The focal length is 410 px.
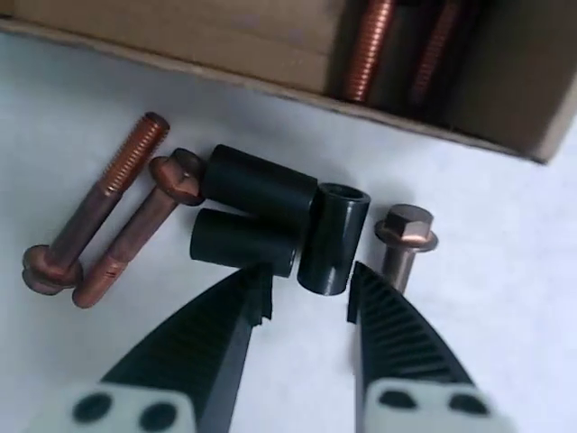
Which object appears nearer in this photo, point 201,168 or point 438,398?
point 438,398

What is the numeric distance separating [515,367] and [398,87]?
0.381ft

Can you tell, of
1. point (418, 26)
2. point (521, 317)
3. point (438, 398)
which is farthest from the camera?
point (521, 317)

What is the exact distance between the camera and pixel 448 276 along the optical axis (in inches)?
5.70

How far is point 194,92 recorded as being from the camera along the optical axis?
127 millimetres

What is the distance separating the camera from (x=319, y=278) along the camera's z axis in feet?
0.430

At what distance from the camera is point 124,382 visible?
3.21 inches

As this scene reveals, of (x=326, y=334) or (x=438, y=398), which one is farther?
(x=326, y=334)

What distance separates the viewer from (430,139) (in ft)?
0.421

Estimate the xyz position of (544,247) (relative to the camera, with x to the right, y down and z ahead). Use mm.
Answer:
(85, 11, 139)

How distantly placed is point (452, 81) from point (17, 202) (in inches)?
5.87

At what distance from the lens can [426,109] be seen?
123 mm

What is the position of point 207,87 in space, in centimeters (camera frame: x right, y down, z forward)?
(-2.7, -4.0, 12.7)

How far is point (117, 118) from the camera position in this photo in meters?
0.131

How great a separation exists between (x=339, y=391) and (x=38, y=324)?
0.403 feet

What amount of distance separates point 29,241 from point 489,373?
0.180m

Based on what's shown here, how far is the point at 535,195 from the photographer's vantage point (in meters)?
0.133

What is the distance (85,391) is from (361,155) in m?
0.097

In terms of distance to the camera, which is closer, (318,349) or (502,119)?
(502,119)

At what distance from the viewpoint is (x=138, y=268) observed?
15.0 cm

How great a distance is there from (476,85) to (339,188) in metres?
0.048

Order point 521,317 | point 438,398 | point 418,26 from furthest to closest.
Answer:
point 521,317 → point 418,26 → point 438,398

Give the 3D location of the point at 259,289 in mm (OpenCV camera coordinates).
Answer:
(-11, 22, 121)
